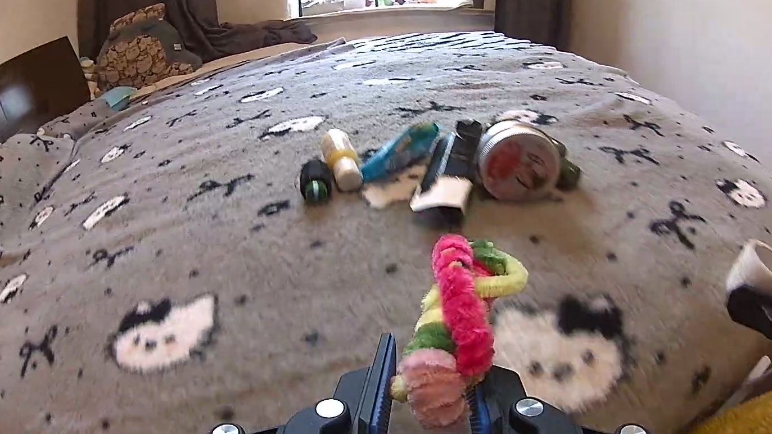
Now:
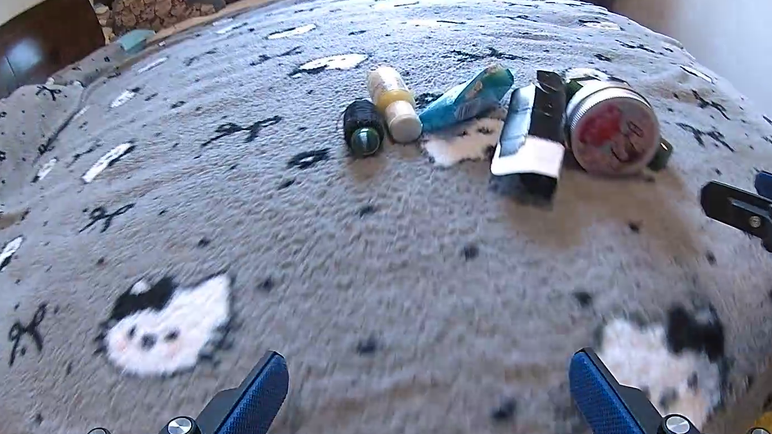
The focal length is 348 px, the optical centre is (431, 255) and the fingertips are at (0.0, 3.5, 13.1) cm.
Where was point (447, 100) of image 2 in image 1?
[381, 154]
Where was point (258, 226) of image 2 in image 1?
[235, 260]
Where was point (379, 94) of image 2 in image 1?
[329, 153]
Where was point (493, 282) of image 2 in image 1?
[407, 289]
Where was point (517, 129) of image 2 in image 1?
[435, 172]
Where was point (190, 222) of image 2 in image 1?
[182, 260]
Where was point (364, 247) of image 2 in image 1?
[313, 271]
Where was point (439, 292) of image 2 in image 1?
[366, 299]
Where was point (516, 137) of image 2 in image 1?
[433, 179]
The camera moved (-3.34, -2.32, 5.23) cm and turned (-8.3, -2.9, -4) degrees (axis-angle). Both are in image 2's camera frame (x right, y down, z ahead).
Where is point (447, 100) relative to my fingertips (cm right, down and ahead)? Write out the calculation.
In image 1: (381, 154)
Lens distortion: too large to triangulate
Depth by eye ~ 23.2 cm
Right of the camera ~ 1.1 cm
Down from the camera ~ -11.2 cm
From the fingertips = (right, down, depth) - fingertips = (1.1, -11.2, 23.2) - (0.0, 3.5, 13.1) = (1.1, -14.7, 10.1) cm
Between the fingers? no
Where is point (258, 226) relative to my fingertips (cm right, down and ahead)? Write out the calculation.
In image 1: (235, 260)
Lens distortion: significant, but it mostly cancels in the depth
With the camera's turn undone = (235, 260) rotated by (8.3, 2.9, 4) degrees = (257, 197)
Shift in y = 197 - 226 = -29 px
Pixels from centre = 197 - 255 = -58 px
Depth = (focal length * move down - pixels from centre * move ahead) / shift = (348 * (-2.32) - (-58) * 5.23) / (-29) = (-807.36 - (-303.34)) / (-29) = -504.02 / (-29) = 17.4 cm
Right of the camera ~ -9.5 cm
Down from the camera ~ -1.6 cm
From the fingertips = (right, down, depth) - fingertips = (-9.5, -1.6, 17.4) - (0.0, 3.5, 13.1) = (-9.5, -5.1, 4.3) cm
Between the fingers? no
